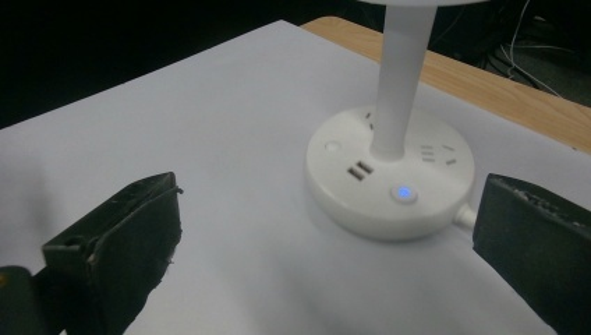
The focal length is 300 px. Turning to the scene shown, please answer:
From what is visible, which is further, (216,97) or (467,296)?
(216,97)

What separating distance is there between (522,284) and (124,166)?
29.6 cm

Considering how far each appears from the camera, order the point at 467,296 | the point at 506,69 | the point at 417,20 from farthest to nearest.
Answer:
the point at 506,69 > the point at 467,296 > the point at 417,20

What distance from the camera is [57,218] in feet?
0.794

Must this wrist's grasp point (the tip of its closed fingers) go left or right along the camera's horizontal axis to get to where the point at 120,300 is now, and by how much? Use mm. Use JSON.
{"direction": "left", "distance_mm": 45}

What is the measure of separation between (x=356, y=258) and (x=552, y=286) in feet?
0.446

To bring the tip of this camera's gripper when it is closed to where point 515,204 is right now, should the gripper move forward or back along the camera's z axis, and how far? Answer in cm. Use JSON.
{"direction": "back", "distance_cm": 3.8}

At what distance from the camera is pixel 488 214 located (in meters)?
0.082

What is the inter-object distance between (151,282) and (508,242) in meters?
0.089

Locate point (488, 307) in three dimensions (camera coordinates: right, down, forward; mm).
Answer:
(109, 79, 169)

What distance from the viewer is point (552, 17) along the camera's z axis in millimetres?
1470

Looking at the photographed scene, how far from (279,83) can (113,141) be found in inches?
7.33

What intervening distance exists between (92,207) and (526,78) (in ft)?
5.745

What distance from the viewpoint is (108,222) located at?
0.062 m

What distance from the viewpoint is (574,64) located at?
56.88 inches

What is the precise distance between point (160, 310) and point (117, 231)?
0.152 m

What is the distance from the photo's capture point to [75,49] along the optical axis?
531 mm

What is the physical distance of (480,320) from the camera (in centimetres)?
16.5

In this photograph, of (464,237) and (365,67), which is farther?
(365,67)

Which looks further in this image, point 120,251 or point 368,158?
point 368,158

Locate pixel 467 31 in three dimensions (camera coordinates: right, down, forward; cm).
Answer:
(77.5, -60.9, 135.0)

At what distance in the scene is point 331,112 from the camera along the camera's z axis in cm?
30.5

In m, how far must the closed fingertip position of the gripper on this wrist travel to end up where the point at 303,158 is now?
0.152

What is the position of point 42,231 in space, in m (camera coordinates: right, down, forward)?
(-0.197, 0.050, 0.235)

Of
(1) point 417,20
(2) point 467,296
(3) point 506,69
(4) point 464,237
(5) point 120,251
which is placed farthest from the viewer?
(3) point 506,69

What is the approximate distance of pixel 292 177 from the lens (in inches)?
9.81

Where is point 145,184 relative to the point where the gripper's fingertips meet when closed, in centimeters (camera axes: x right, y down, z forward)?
(-4.8, -0.2, -3.4)
